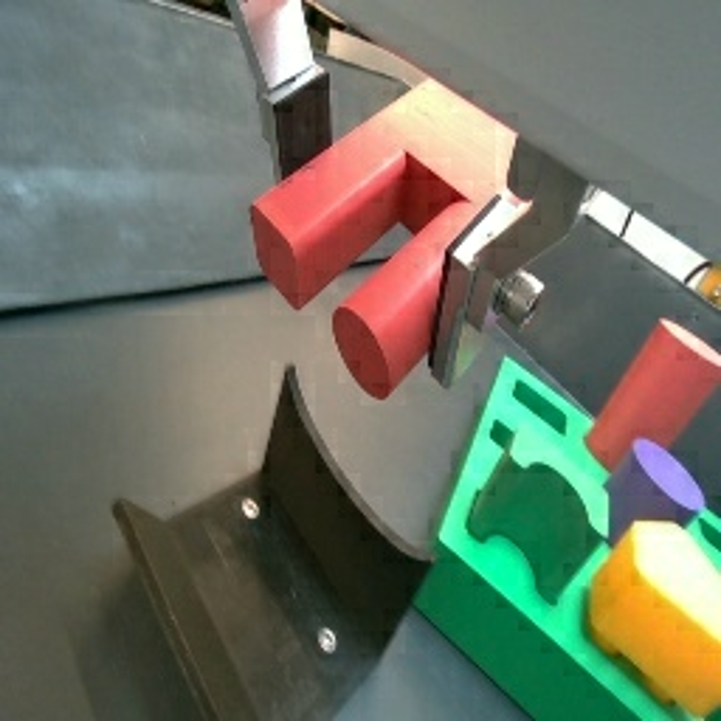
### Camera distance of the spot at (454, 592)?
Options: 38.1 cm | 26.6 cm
26.6 cm

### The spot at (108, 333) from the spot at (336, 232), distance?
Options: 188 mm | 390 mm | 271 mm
271 mm

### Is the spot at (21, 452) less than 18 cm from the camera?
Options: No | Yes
No

